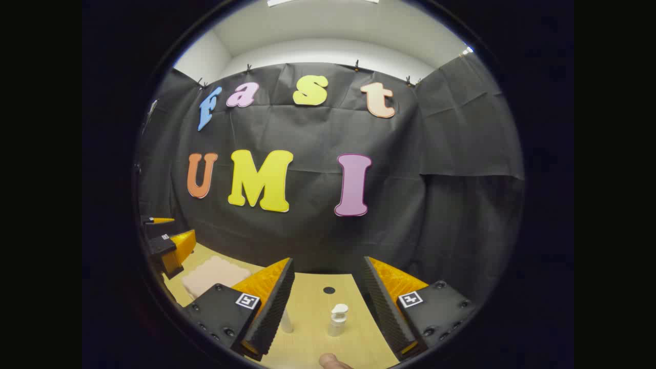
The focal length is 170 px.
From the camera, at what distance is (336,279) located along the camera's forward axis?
79.6cm

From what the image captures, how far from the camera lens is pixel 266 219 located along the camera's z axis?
31.10 inches

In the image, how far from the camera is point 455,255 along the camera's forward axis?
61.0 centimetres

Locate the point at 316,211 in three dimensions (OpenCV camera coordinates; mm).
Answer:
(-49, 64, 794)

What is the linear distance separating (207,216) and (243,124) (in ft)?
2.04

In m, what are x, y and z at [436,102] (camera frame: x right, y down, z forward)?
(0.646, -0.653, 0.677)

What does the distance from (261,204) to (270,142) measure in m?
0.35

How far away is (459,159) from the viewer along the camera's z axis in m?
0.61

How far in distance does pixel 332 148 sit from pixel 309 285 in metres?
0.77

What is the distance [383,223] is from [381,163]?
0.35m

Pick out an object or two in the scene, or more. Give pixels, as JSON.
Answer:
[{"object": "bottle", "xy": [337, 320]}]

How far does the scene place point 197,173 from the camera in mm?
764

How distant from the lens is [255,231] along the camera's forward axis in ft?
2.58

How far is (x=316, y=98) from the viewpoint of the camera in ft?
2.46

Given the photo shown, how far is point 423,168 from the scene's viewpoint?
2.758 feet
